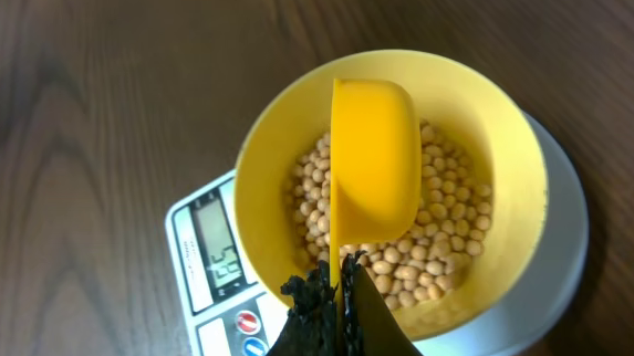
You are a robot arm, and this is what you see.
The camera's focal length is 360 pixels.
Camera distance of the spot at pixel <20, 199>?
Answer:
29.6 cm
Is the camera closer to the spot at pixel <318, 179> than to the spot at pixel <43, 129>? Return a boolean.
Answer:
True
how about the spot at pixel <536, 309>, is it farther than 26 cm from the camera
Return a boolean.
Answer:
False
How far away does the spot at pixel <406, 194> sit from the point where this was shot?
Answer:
11.4 cm
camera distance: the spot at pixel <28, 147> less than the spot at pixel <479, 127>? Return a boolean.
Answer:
False
